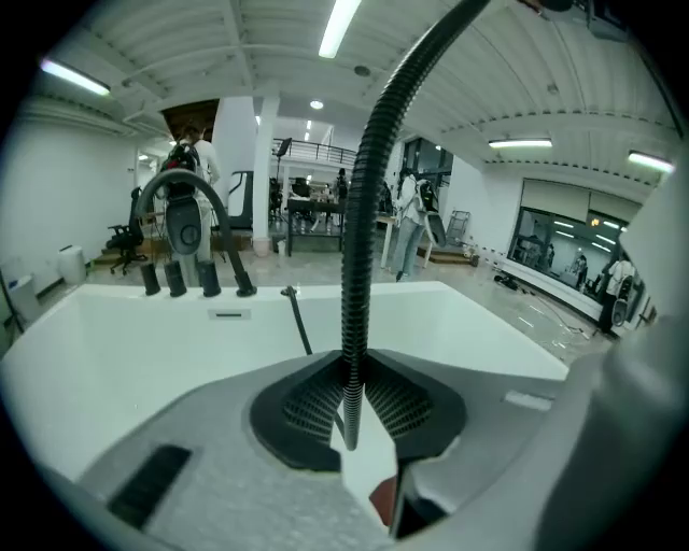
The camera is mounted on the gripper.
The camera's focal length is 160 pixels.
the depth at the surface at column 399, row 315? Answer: 48.1 centimetres
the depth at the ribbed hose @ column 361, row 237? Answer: 7.5 centimetres
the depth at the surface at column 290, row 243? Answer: 240.5 centimetres
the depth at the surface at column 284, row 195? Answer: 681.6 centimetres
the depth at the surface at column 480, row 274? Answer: 304.8 centimetres
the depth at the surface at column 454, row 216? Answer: 463.1 centimetres
